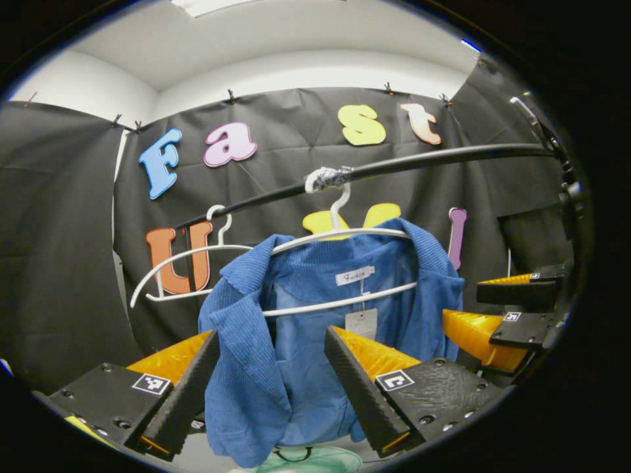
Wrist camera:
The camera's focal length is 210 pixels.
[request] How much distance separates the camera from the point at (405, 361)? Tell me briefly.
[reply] Somewhere near 9.0 centimeters.
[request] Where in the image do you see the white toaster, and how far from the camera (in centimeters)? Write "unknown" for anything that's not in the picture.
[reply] unknown
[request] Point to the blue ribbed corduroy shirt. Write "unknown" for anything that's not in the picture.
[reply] (246, 368)
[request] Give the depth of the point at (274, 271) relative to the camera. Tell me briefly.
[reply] 25.3 centimeters from the camera.
